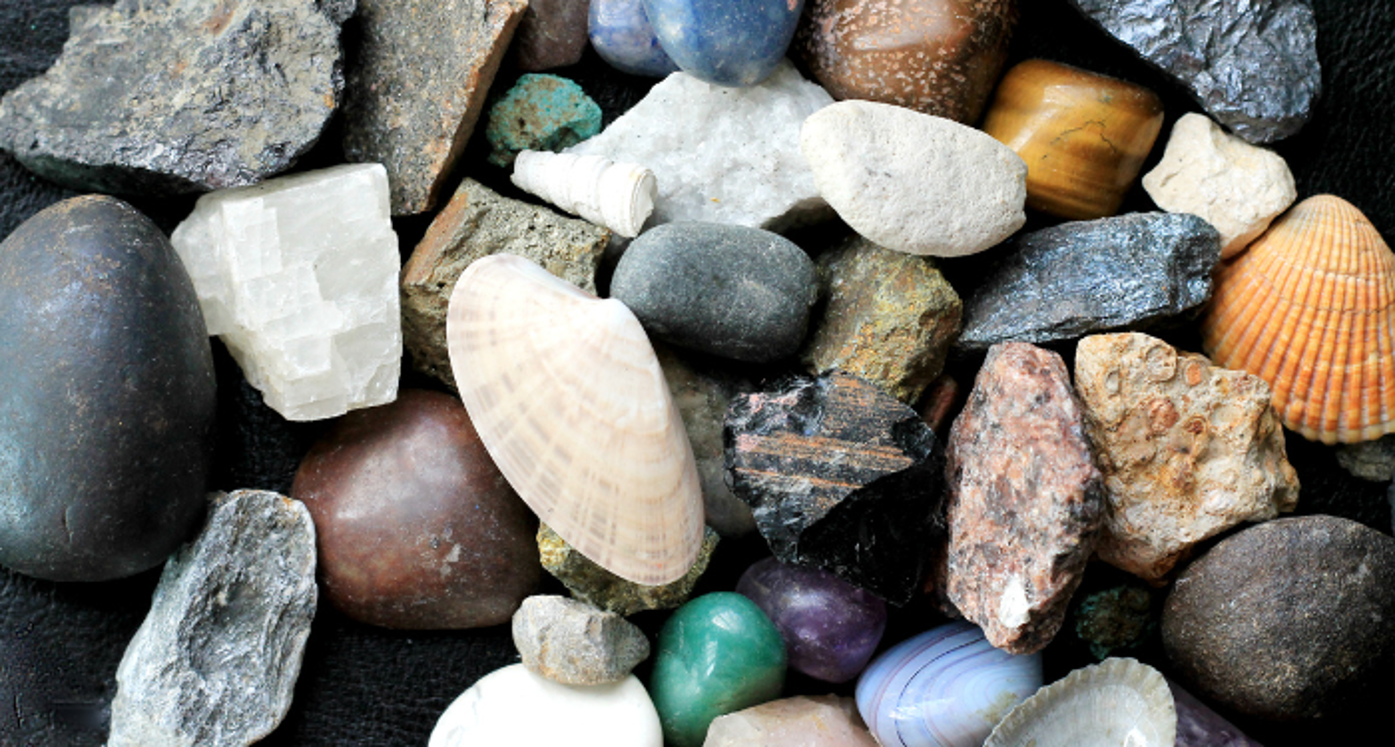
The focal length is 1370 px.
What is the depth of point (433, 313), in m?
0.182
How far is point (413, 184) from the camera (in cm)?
18.3
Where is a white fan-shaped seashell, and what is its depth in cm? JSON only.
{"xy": [578, 415], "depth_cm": 17.2}
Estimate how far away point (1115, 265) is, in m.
0.178
